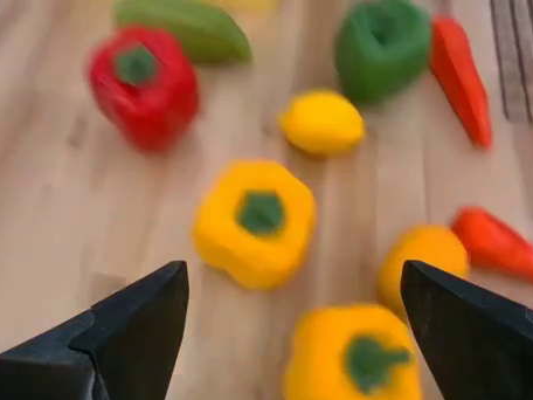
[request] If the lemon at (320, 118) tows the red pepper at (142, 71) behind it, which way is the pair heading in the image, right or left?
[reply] right
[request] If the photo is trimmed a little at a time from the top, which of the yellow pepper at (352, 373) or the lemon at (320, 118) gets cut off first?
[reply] the lemon
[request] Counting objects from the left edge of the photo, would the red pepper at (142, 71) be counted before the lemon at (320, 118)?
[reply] yes
